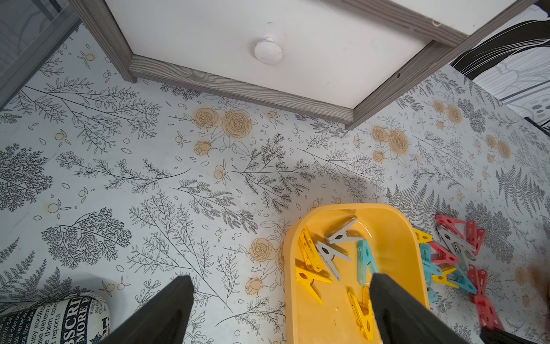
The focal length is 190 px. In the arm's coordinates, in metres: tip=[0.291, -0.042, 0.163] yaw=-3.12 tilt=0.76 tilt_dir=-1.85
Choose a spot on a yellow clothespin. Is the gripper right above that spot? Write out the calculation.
Yellow clothespin: at (306, 276)
Where the gripper would land: (245, 247)
Offset right in the image ≈ 0.077 m
Offset up in the image ≈ -0.034 m
Image right, in the arm's axes = (cos(yaw), sin(yaw)) = (cos(-3.12), sin(-3.12)) = (-1.000, -0.022)
Image up, in the arm's axes = (-sin(yaw), cos(yaw)) = (0.022, -1.000)
Move = offset right × image right + offset up × image up = 0.077 × (-1.000, -0.022) + (-0.034) × (0.022, -1.000) = (-0.078, 0.032) m
New position = tip + move = (0.291, -0.042) + (-0.078, 0.032) = (0.213, -0.010) m
Distance to move = √((-0.078)² + 0.032²) = 0.084 m
Lined up (within 0.02 m)? 0.084 ≥ 0.02, so no
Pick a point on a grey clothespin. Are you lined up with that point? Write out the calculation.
Grey clothespin: at (327, 252)
Where the gripper would land: (245, 247)
Offset right in the image ≈ 0.107 m
Offset up in the image ≈ -0.008 m
Image right, in the arm's axes = (cos(yaw), sin(yaw)) = (cos(-3.12), sin(-3.12)) = (-1.000, -0.022)
Image up, in the arm's axes = (-sin(yaw), cos(yaw)) = (0.022, -1.000)
Move = offset right × image right + offset up × image up = 0.107 × (-1.000, -0.022) + (-0.008) × (0.022, -1.000) = (-0.107, 0.006) m
New position = tip + move = (0.291, -0.042) + (-0.107, 0.006) = (0.184, -0.036) m
Distance to move = √((-0.107)² + 0.006²) = 0.107 m
Lined up (within 0.02 m)? 0.107 ≥ 0.02, so no
